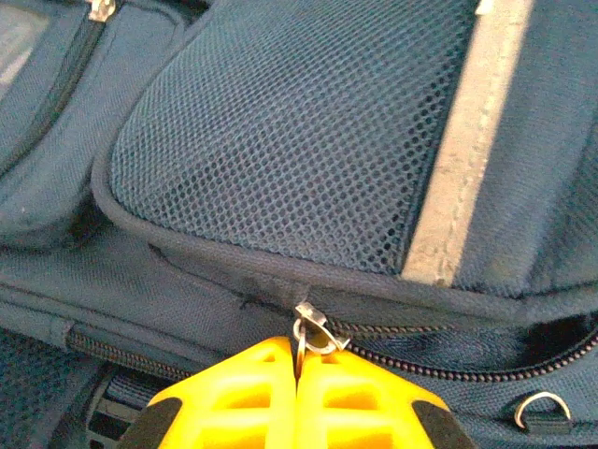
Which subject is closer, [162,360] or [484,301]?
[484,301]

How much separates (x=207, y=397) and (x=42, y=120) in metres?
0.124

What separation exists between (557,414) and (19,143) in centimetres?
18.6

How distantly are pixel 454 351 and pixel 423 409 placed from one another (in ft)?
0.126

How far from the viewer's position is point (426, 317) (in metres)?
0.078

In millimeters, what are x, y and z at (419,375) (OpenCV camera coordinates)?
(32, 37, 93)

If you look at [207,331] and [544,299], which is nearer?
[544,299]

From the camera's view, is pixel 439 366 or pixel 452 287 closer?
pixel 452 287

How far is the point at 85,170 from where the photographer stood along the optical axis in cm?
12.2

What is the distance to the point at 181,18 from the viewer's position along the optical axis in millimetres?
151

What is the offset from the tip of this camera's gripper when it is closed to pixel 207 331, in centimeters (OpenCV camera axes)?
(-2.5, -0.4, 1.2)

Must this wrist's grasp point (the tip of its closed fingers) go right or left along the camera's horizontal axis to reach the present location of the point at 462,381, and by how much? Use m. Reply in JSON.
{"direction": "right", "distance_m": 0.042}

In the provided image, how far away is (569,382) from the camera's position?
9.1cm

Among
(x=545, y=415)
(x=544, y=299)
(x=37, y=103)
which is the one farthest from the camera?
(x=37, y=103)

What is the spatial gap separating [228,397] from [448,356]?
57mm

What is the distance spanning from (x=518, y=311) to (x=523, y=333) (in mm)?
32

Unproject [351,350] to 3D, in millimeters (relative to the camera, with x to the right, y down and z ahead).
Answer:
(15, 32, 95)

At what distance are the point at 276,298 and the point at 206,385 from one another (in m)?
0.029

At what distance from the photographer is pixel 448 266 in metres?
0.074

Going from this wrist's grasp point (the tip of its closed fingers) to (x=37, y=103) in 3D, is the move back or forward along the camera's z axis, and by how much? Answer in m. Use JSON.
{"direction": "forward", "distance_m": 0.043}

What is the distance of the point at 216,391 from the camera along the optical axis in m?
0.069

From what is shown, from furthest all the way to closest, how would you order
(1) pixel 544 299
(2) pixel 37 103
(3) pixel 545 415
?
(2) pixel 37 103 > (3) pixel 545 415 > (1) pixel 544 299

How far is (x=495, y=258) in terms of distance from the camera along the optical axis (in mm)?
73

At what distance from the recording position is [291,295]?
8.7cm

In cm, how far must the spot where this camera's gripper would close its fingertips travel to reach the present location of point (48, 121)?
12.4

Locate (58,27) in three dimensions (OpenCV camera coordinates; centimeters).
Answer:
(-9.6, -8.2, 14.9)

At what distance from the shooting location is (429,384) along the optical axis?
0.093m
